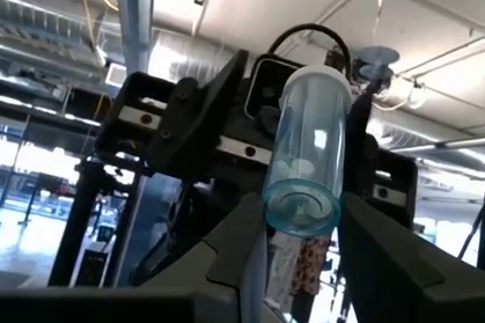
Can you estimate how wide the teal bottle @ (305, 152) actually is?
A) 2 centimeters B) 4 centimeters
A
Estimate how far from the lens the teal bottle @ (305, 152) is.
A) 5 centimeters B) 11 centimeters
B
